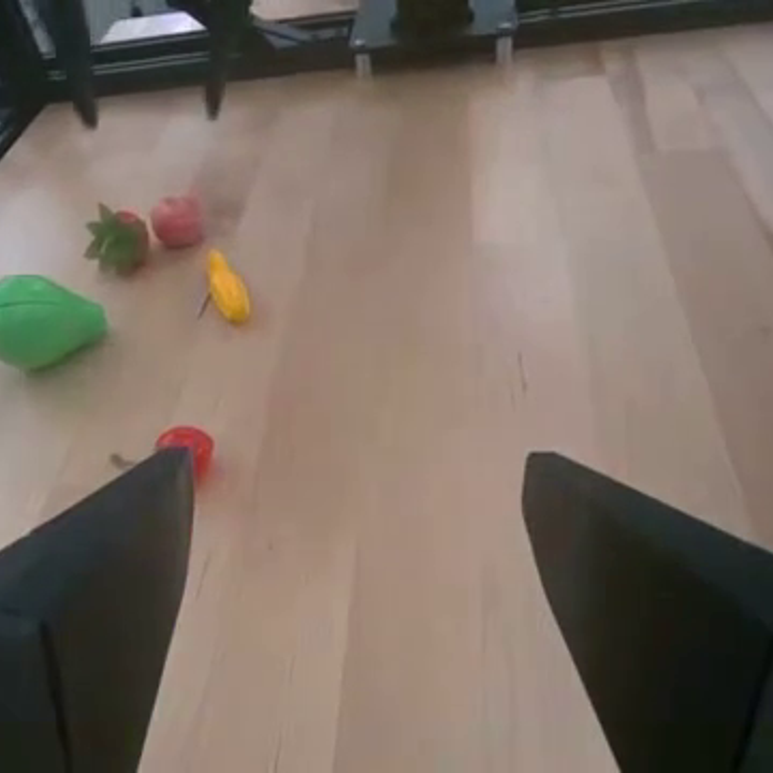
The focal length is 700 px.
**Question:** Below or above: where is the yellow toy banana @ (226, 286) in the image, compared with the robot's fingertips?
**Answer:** Above

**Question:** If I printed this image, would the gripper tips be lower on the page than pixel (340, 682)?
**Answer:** No

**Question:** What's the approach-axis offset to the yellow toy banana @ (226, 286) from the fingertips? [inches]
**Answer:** About 11 in

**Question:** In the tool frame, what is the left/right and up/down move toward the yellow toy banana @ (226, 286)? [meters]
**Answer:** Left 0.05 m and down 0.03 m

